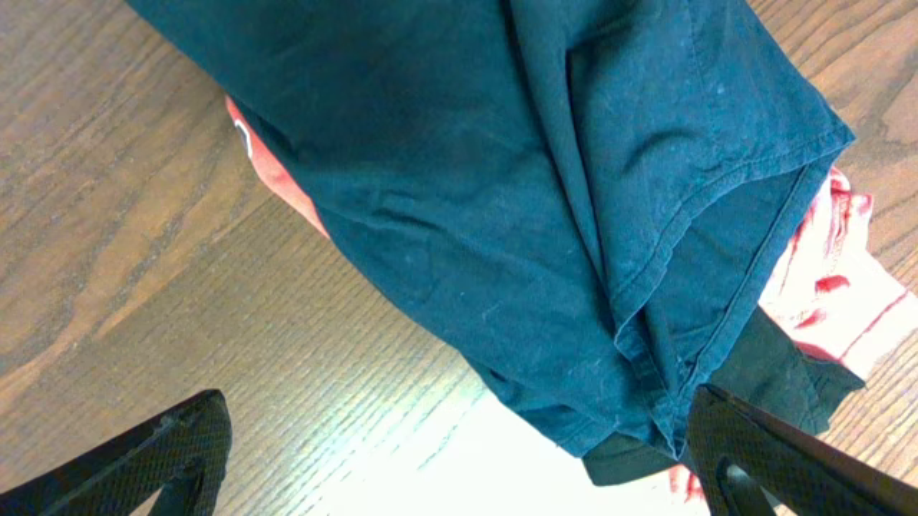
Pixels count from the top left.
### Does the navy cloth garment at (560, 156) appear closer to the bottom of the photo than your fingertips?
No

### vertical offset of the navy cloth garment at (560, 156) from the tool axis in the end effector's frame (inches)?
Up 0.9 in

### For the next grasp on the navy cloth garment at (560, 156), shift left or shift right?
Right

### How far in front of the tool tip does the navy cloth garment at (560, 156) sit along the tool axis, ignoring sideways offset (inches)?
Roughly 5.6 in

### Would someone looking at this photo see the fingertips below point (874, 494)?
No

